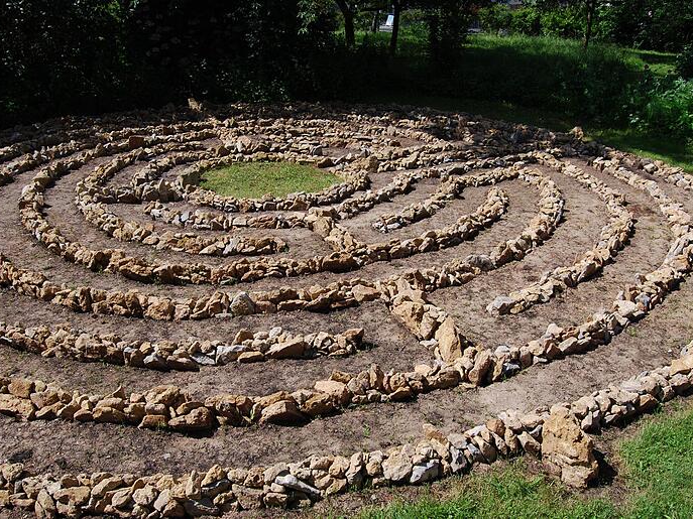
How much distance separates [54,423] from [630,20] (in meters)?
37.6

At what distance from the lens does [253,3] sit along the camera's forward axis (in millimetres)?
25461

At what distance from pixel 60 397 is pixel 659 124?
1949 centimetres

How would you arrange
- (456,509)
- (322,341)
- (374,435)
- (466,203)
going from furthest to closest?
(466,203) > (322,341) > (374,435) > (456,509)

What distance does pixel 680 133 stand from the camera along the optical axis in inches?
791

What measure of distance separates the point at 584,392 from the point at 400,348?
242cm

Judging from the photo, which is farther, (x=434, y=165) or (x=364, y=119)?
(x=364, y=119)

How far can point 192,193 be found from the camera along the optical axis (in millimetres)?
14898

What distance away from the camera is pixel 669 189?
51.8 feet

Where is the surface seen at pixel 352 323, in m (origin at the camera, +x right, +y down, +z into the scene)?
(0.09, 0.95, 9.82)

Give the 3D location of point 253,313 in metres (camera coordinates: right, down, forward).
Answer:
(-1.38, 0.81, 9.93)

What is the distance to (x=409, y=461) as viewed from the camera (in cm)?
672

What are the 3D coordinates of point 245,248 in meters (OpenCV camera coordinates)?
(-1.83, -0.20, 12.05)

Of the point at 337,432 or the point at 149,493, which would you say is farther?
the point at 337,432

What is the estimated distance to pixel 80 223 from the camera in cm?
1350

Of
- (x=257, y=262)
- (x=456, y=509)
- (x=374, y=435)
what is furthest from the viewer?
(x=257, y=262)

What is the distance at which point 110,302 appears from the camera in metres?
9.88

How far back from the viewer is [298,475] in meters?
6.54

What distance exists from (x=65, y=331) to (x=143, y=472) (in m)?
3.01

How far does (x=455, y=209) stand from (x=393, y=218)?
5.72 ft

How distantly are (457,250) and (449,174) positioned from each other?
4.66 m

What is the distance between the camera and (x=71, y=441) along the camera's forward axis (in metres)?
7.28

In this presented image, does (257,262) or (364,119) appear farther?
(364,119)
